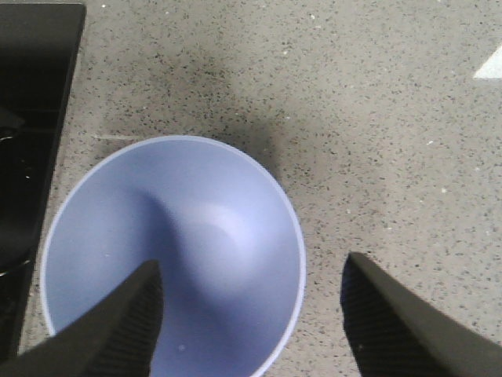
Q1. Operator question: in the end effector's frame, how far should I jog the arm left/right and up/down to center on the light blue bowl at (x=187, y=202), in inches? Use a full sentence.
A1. The alignment correction needed for the light blue bowl at (x=187, y=202) in the tool frame is 1.9 inches to the left and 1.7 inches down.

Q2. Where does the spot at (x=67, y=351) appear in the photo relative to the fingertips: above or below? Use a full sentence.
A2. The spot at (x=67, y=351) appears below the fingertips in the photo.

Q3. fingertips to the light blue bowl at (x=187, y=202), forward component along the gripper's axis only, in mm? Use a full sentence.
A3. The approach-axis offset between the TCP and the light blue bowl at (x=187, y=202) is 162 millimetres.

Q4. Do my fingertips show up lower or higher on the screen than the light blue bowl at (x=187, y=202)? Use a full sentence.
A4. The fingertips are lower in the photo.

